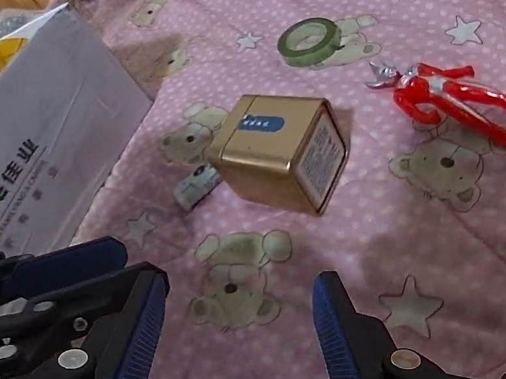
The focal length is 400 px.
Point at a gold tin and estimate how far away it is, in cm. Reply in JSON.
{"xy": [281, 152], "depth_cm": 18.2}
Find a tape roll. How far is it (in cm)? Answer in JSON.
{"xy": [307, 43], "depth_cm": 28.7}
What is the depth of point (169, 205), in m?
0.267
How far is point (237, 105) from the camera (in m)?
0.218
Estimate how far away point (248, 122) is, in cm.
20.5
